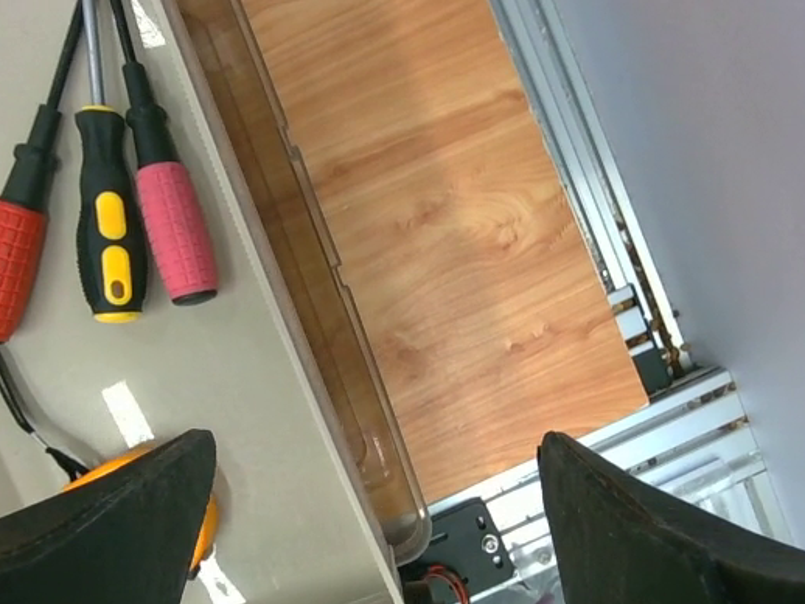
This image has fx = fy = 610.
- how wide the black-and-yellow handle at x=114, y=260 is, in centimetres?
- 2.1cm.
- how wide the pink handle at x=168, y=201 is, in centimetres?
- 2.2cm.
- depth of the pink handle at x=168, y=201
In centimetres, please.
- 23.3cm.
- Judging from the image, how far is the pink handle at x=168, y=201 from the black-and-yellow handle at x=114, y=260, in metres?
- 0.031m.
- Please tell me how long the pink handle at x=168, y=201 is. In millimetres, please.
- 55mm.
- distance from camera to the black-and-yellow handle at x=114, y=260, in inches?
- 9.1in.
